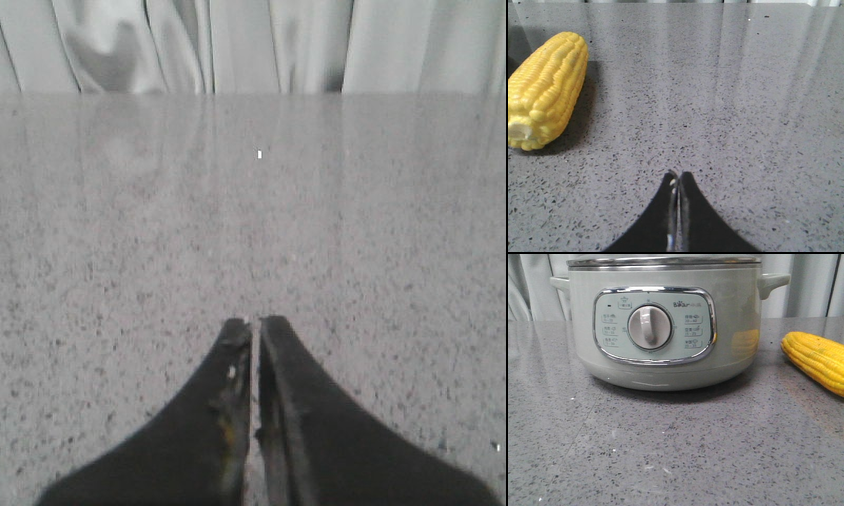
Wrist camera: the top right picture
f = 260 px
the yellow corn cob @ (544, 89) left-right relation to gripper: left
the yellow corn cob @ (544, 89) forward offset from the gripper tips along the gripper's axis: 7.5 centimetres
